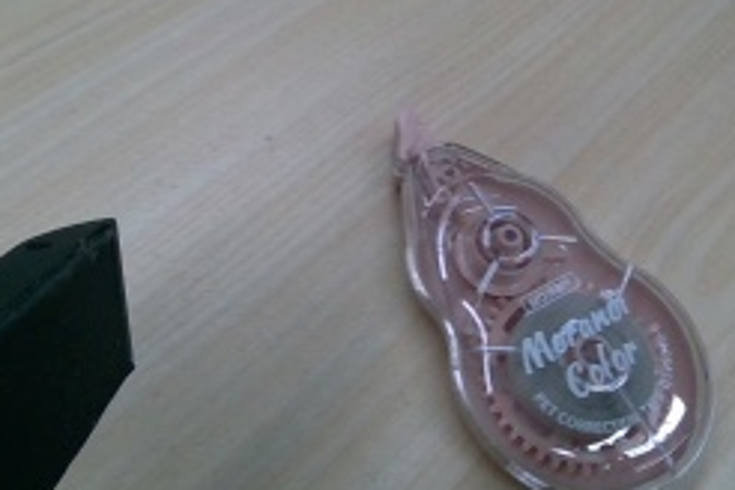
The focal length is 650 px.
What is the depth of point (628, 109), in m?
0.181
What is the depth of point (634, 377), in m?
0.125
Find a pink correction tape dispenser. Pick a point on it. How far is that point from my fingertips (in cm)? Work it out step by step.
Where the fingertips would meet: pixel (441, 246), depth: about 11.2 cm
Pink correction tape dispenser: pixel (578, 366), depth: about 12.4 cm
Ahead = object depth - fingertip depth = 12.4 - 11.2 = 1.2 cm
Right of the fingertips: about 2.8 cm
Down from the fingertips: about 2.4 cm
Total distance = sqrt(ahead^2 + right^2 + down^2) = sqrt(1.2^2 + 2.8^2 + 2.4^2) = 3.9 cm
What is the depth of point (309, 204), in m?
0.152
